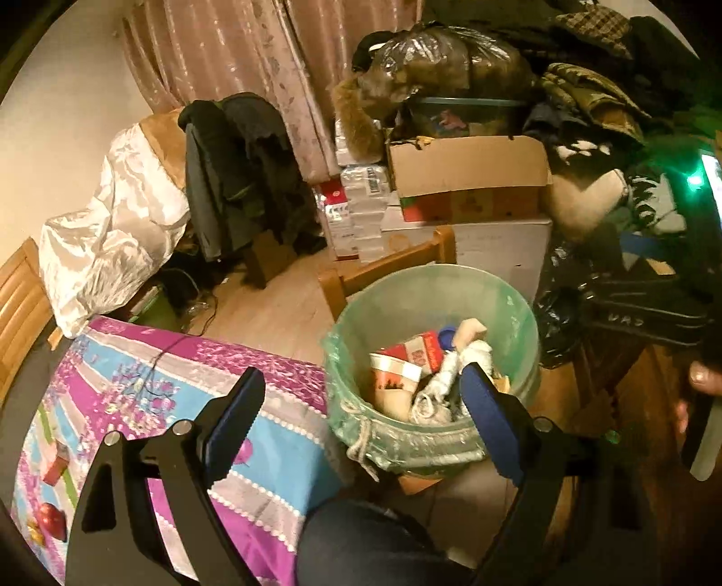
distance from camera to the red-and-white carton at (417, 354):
364 mm
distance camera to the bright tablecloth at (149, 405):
306 mm
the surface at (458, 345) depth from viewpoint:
385 mm
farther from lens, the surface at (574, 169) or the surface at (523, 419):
the surface at (574, 169)
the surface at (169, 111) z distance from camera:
1206 mm
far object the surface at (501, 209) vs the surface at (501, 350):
the surface at (501, 209)
